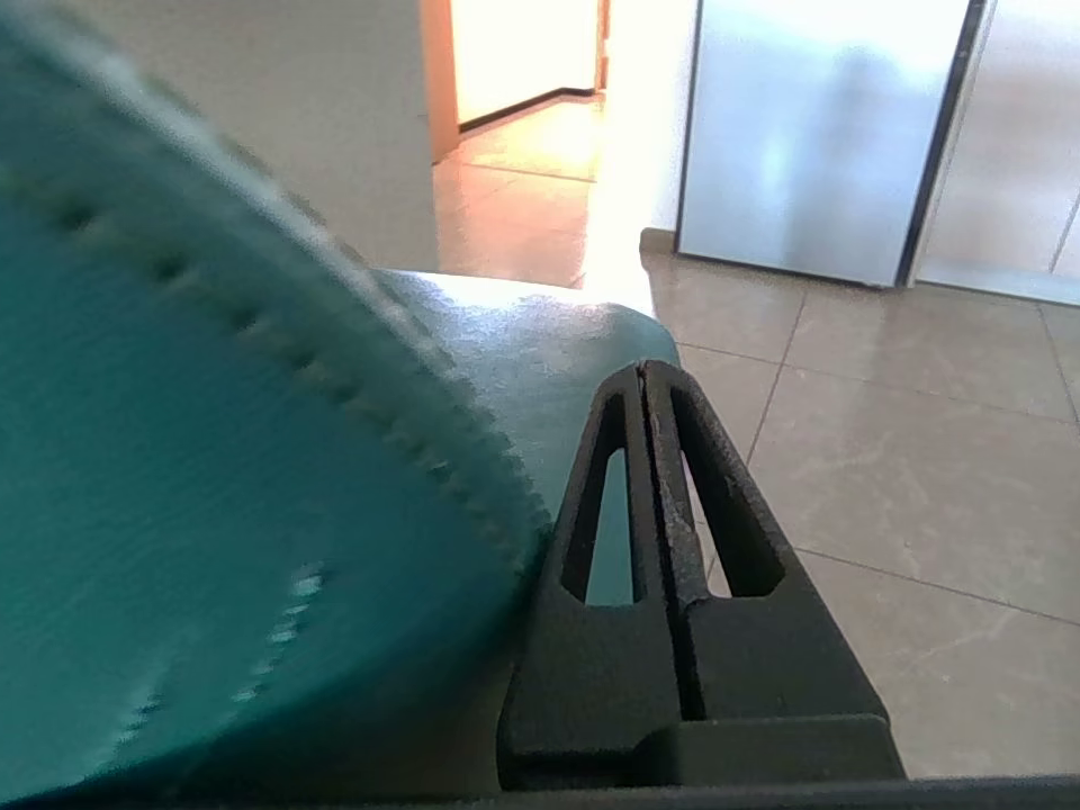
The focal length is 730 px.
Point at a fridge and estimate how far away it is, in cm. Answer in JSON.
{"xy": [827, 77], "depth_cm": 179.9}
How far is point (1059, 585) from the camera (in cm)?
111.4
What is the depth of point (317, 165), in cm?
77.8
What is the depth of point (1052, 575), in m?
1.132
